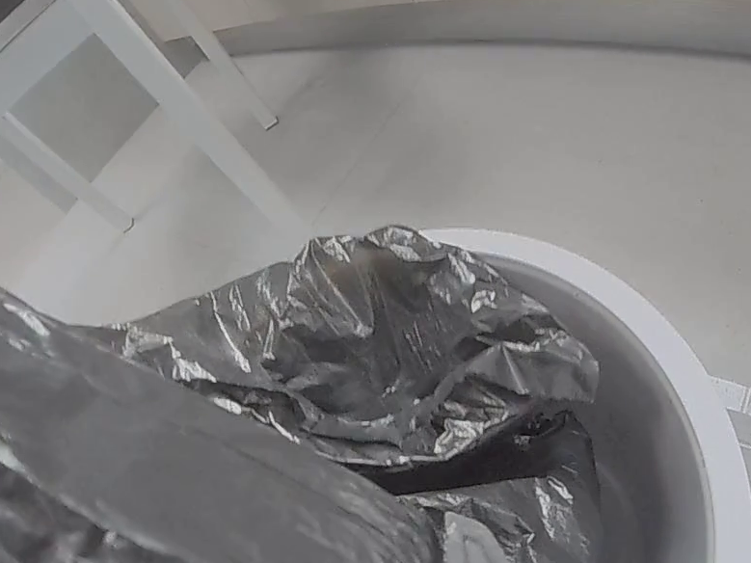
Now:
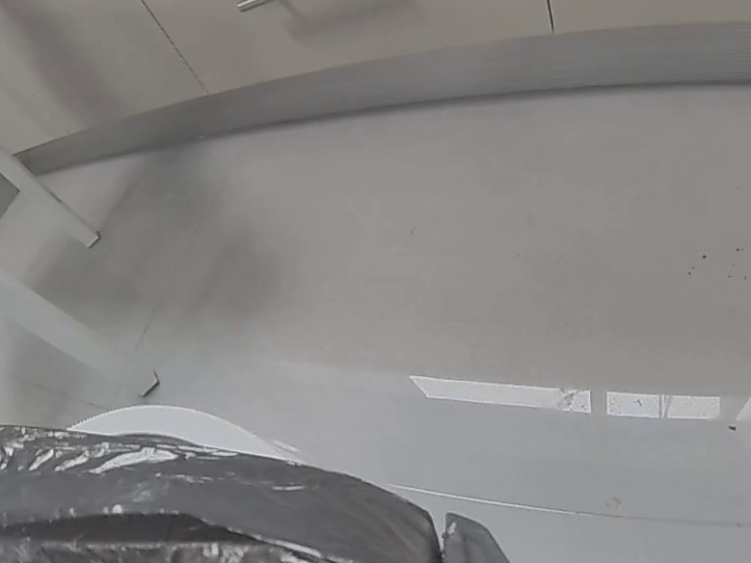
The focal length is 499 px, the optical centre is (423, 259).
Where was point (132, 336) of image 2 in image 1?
[308, 213]
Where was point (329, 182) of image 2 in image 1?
[521, 103]
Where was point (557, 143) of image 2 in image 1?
[749, 106]
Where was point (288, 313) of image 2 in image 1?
[473, 213]
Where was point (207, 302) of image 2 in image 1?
[390, 192]
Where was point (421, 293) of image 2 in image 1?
[606, 216]
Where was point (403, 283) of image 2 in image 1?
[589, 205]
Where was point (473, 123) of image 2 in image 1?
[668, 73]
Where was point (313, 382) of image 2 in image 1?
hidden
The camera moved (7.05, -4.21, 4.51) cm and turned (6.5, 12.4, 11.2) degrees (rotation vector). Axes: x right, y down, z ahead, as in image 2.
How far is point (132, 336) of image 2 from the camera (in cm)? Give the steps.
Same point in image 1: (308, 213)
Lens distortion: too large to triangulate
Depth by eye ≈ 56.7 cm
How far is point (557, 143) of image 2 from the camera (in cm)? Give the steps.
Same point in image 1: (749, 106)
Lens distortion: too large to triangulate
Depth by eye ≈ 52.1 cm
